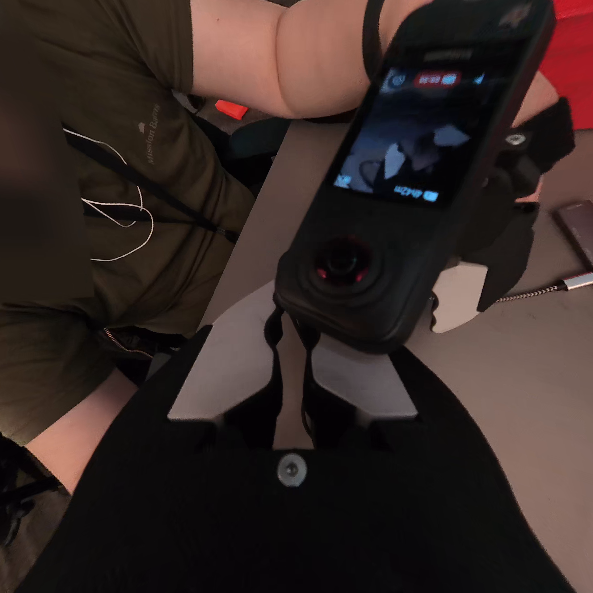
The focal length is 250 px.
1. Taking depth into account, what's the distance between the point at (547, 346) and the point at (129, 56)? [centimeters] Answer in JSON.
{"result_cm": 48.7}
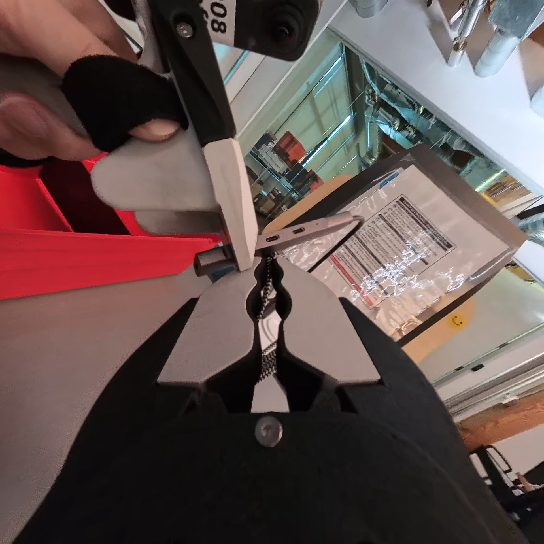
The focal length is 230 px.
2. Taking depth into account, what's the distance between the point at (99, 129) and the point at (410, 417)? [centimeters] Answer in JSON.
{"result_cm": 13.6}
